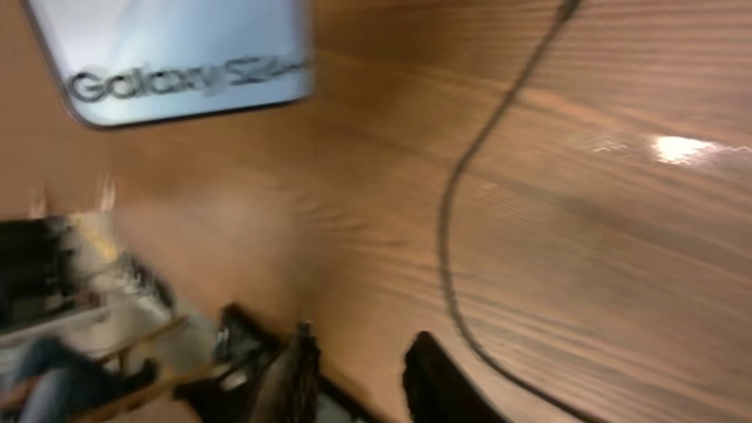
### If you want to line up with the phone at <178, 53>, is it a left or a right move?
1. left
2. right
1.

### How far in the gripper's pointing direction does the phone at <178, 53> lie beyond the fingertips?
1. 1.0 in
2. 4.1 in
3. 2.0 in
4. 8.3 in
3.

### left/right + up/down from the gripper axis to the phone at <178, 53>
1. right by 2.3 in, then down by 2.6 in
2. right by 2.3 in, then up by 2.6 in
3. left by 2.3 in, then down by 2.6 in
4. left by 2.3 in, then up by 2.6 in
4.

